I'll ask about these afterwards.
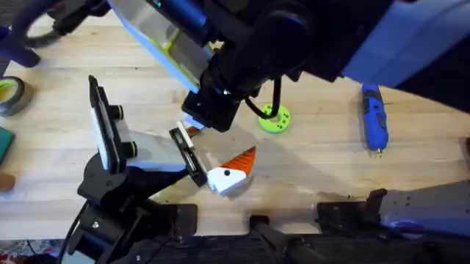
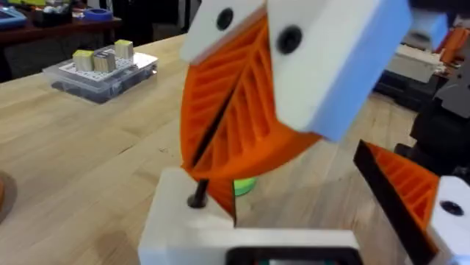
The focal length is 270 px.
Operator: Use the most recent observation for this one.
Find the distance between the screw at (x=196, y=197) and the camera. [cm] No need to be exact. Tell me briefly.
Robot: About 12 centimeters from the camera.
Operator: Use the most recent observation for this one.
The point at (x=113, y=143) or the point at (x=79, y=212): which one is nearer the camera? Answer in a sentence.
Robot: The point at (x=79, y=212) is the nearer one.
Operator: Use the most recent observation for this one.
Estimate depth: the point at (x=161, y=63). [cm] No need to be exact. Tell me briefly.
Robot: Depth: 69 centimeters.
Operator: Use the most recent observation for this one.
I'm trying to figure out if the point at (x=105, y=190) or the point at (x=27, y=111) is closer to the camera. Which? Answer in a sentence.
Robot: It's the point at (x=105, y=190).
